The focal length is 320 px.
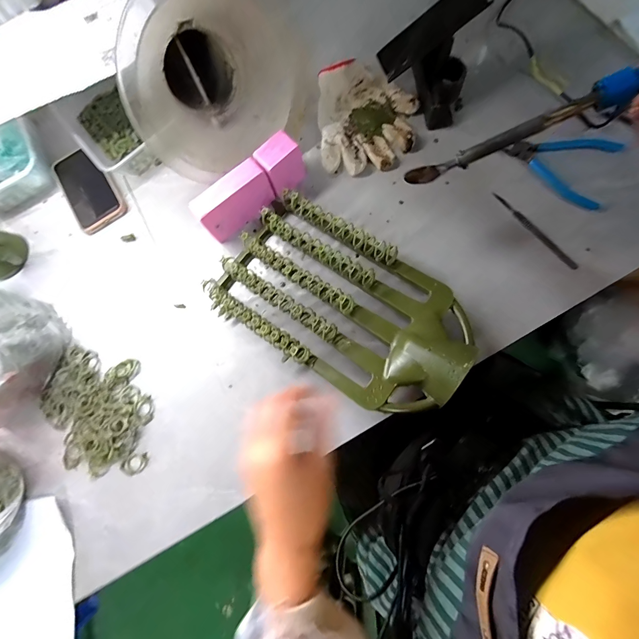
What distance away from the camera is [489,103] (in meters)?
0.526

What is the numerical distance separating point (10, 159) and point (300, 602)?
2.325 feet

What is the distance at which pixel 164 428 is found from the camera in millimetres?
425

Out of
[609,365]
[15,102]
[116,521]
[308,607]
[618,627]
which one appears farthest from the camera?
[609,365]

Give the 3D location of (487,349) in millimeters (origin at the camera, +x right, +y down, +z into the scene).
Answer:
(212, 38, 403)

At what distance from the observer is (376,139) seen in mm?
491

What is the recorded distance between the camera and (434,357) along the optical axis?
341mm

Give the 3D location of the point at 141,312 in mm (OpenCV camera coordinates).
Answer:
(-264, -10, 474)

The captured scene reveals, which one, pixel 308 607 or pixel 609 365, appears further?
pixel 609 365

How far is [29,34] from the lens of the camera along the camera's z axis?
0.486 metres

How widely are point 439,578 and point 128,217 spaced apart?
61.6 centimetres

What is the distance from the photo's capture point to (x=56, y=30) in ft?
1.575

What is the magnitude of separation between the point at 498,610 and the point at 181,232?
21.58 inches

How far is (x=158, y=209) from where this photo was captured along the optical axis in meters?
0.512

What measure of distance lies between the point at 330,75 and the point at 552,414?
1.957 feet

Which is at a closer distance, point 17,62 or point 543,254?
point 543,254

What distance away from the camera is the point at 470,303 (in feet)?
1.395

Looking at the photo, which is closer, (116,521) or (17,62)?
(116,521)

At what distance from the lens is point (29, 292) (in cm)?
49.8

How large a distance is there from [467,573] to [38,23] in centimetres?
89.7

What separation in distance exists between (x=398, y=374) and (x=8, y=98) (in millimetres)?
654

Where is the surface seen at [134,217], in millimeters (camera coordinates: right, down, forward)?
(-296, -163, 511)

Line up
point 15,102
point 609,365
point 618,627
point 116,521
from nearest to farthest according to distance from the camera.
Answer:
point 618,627 → point 116,521 → point 15,102 → point 609,365
